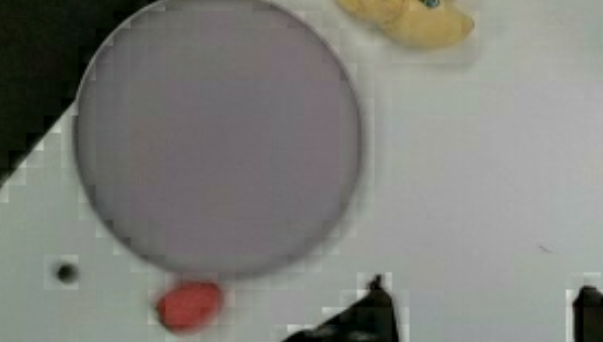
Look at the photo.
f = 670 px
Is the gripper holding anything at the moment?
The gripper doesn't appear to be holding anything.
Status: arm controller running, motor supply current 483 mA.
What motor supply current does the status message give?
483 mA
what depth is pixel x=371, y=144 at
[cm] Round it. Say it as you would aloud.
fifty-three centimetres
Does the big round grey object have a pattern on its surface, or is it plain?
Plain, no pattern
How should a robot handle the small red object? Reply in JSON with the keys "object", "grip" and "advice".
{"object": "small red rounded object", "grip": "gentle", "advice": "Close the fingers slowly around its sides and avoid bumping the round grey object next to it."}
